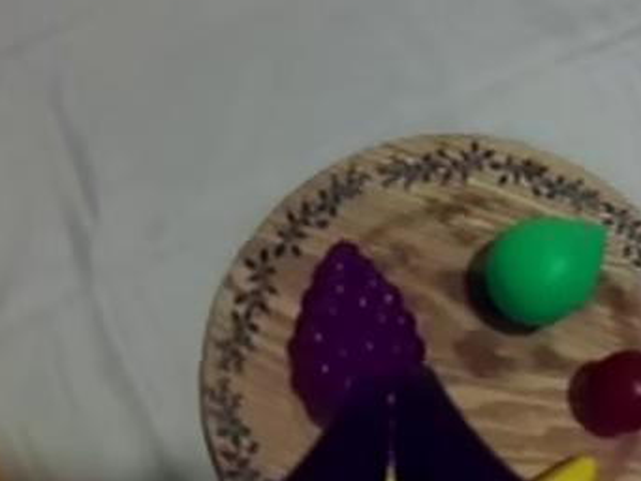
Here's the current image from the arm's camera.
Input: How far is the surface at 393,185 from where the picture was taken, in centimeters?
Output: 48.0 cm
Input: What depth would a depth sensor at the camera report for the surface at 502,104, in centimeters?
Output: 51.4 cm
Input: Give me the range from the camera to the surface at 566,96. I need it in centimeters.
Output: 51.7 cm
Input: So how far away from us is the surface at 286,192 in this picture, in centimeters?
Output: 48.7 cm
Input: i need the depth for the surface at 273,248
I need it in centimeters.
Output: 46.3 cm
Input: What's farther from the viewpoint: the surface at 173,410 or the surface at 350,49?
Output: the surface at 350,49
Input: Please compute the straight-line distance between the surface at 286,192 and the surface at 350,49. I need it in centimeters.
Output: 12.6 cm
